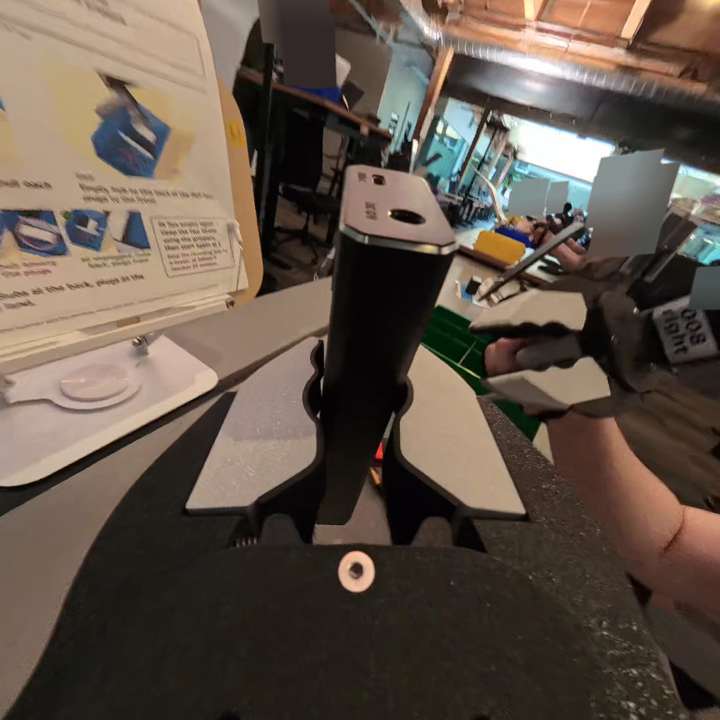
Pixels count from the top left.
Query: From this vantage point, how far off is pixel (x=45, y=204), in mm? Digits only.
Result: 209
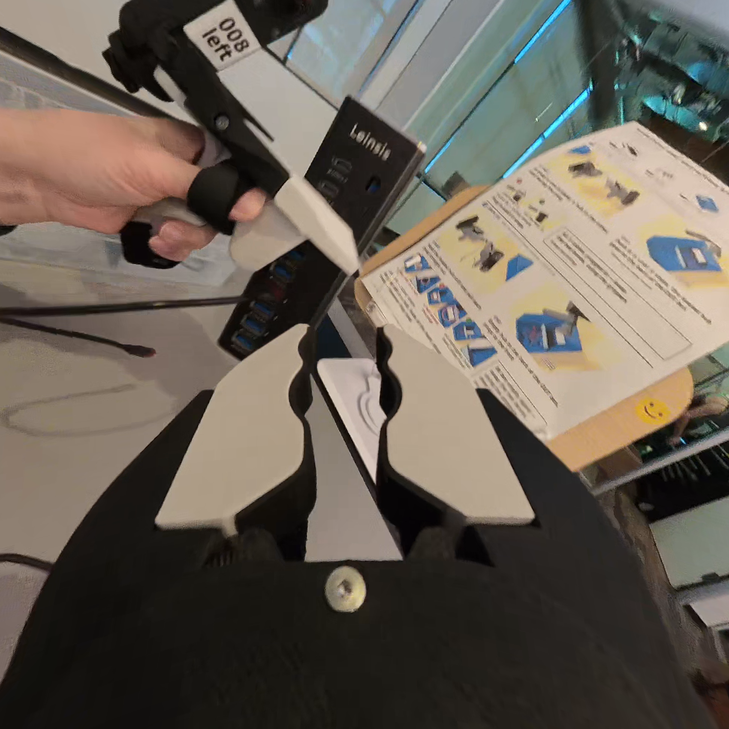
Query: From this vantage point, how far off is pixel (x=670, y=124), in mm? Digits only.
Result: 4228
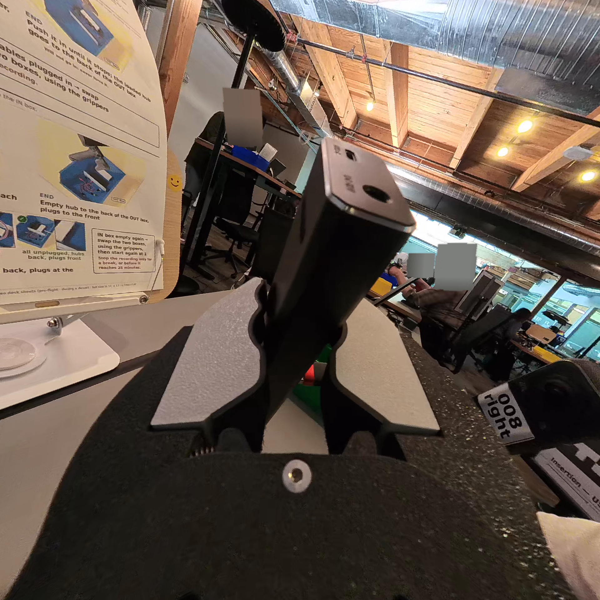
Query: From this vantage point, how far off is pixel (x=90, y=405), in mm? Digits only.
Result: 333
